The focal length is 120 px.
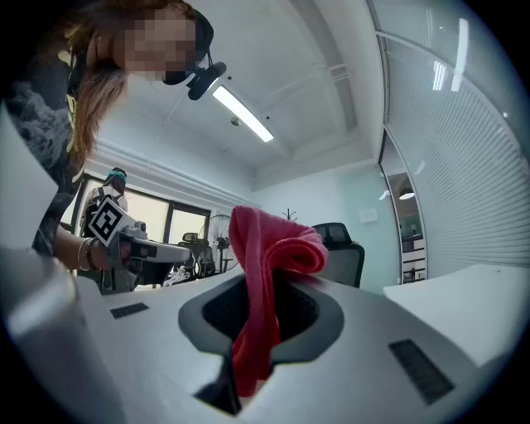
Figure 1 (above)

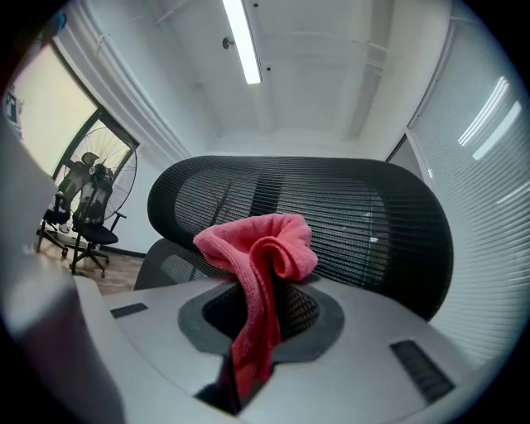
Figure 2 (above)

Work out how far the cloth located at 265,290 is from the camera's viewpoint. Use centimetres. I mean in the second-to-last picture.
9

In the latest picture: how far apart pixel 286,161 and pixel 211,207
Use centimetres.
12

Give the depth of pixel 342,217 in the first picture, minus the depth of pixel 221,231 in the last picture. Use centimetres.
193

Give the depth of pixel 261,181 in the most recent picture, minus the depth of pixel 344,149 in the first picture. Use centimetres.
-213

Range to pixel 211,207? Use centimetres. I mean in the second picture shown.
17

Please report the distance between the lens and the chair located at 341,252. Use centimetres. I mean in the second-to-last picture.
83

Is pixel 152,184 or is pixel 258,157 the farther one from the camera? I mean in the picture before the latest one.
pixel 258,157

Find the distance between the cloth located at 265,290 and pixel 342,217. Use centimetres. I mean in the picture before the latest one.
239

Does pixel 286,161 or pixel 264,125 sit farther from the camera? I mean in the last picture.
pixel 264,125

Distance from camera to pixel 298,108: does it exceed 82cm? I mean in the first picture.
Yep.

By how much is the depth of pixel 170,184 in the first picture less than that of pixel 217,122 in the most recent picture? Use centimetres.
46

